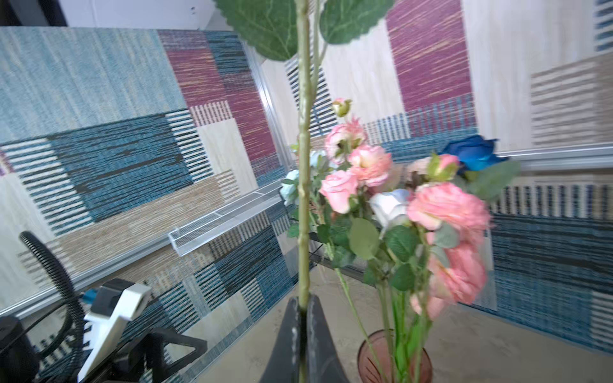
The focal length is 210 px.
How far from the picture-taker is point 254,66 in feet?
2.69

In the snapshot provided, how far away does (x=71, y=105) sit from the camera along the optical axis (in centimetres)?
52.4

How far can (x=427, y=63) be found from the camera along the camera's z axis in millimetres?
444

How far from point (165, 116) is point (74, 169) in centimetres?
24.9

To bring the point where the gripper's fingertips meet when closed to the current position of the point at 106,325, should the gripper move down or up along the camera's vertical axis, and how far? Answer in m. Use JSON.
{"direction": "down", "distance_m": 0.095}

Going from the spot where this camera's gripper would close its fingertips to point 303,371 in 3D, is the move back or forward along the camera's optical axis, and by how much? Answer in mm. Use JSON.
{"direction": "back", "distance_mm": 22}

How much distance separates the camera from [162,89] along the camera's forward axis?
0.64m

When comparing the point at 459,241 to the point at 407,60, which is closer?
the point at 459,241

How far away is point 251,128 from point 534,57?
74.7 cm

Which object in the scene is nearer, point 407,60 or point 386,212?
point 386,212

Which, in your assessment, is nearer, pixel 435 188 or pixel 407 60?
pixel 435 188

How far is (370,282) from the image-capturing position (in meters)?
0.30

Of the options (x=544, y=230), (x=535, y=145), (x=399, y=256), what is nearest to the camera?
(x=399, y=256)

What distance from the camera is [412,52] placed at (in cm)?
45.4

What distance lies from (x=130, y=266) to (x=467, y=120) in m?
0.90

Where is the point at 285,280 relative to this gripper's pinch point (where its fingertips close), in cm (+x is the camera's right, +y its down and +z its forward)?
(-7.3, 31.8, 83.2)

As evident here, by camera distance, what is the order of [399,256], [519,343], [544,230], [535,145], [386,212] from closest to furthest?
[399,256] → [386,212] → [535,145] → [544,230] → [519,343]

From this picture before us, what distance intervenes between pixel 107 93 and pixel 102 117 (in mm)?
60

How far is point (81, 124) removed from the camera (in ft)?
1.75

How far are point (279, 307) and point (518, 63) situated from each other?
86.8cm

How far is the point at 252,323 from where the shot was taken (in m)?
0.81

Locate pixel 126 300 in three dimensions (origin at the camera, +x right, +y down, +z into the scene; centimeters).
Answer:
(-20.5, 12.1, 25.0)

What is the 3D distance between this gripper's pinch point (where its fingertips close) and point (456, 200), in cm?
19.4

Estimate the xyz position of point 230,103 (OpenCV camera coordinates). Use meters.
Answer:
(-0.261, -0.286, 0.774)

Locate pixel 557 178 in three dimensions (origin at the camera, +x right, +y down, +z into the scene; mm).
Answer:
(456, -17, 385)

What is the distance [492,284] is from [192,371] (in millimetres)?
896

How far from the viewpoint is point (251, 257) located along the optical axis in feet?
2.71
